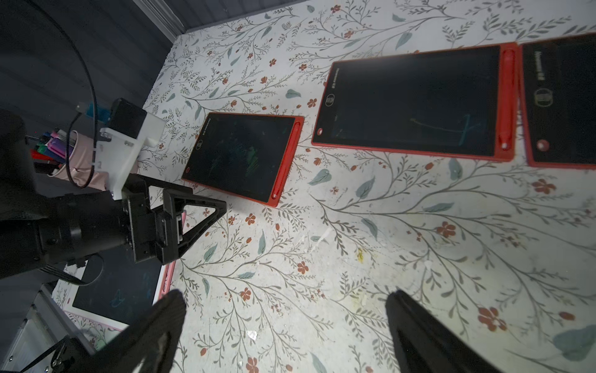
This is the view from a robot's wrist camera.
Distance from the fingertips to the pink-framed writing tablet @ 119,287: 43.9 cm.
